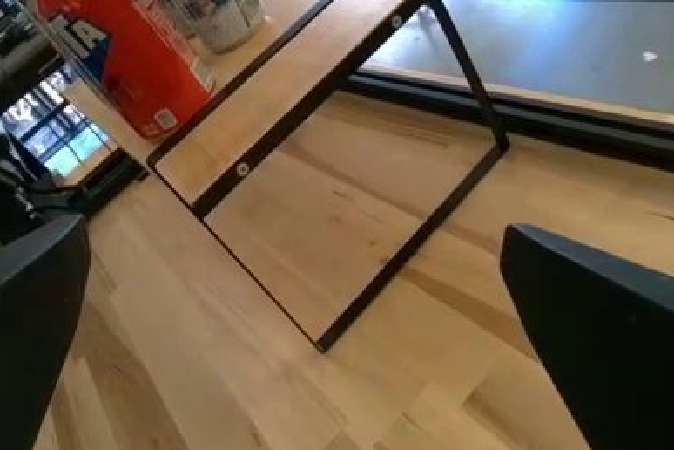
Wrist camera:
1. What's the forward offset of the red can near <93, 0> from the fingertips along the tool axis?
The red can near <93, 0> is 238 millimeters ahead.
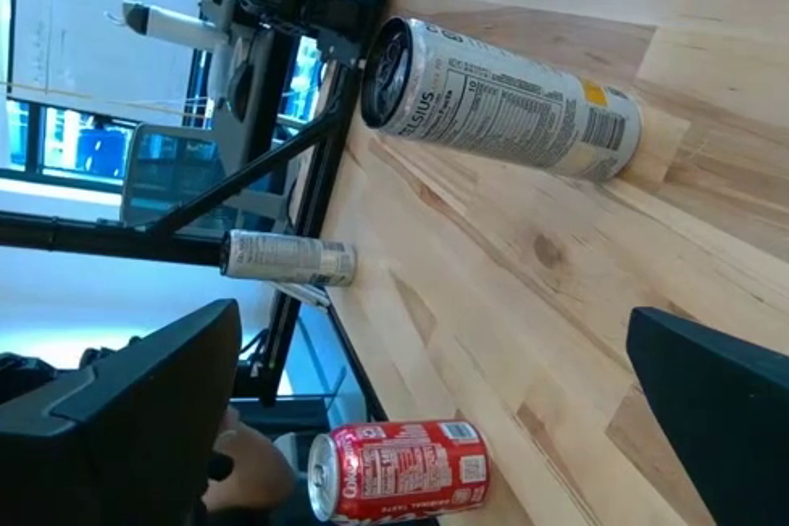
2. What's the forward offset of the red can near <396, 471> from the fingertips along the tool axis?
The red can near <396, 471> is 175 millimeters ahead.
